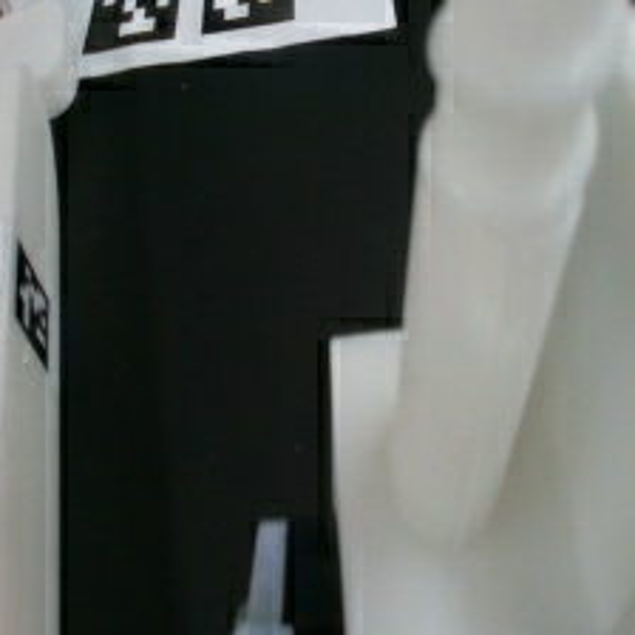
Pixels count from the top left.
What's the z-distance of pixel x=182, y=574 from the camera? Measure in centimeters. Approximately 13.4cm.
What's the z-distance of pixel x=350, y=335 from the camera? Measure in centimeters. Approximately 16.0cm.
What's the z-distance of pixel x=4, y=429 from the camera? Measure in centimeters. Approximately 12.0cm.
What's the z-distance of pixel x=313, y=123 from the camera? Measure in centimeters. Approximately 20.0cm.
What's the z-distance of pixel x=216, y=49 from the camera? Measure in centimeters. Approximately 22.3cm.
